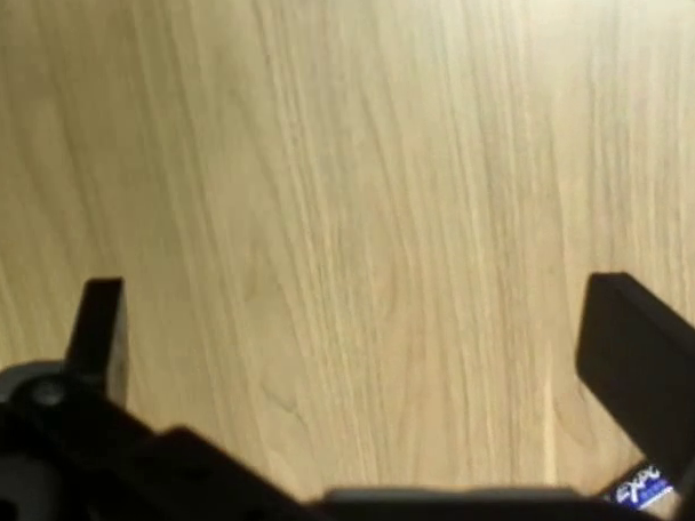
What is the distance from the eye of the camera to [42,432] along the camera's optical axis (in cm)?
10.3

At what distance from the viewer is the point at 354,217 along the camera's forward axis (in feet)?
1.64

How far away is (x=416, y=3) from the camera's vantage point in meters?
0.46

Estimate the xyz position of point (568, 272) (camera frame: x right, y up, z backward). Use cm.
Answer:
(12.5, -0.6, -51.1)

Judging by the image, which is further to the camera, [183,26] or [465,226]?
[465,226]

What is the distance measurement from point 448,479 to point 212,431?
0.15 metres

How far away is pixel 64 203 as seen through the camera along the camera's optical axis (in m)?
0.50

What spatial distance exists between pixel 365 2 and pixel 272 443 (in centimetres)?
28.5

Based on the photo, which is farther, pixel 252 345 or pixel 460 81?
pixel 252 345

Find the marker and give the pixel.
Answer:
(644, 486)

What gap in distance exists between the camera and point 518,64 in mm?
471

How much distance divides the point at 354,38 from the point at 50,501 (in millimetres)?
391

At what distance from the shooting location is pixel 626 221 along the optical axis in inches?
19.74

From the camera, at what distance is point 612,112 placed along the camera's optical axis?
480mm

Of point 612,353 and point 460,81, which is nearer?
point 612,353

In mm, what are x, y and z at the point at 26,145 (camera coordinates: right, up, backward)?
(-194, 70, -484)

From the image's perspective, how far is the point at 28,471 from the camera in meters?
0.11

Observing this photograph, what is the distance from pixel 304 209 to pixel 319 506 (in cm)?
40.5
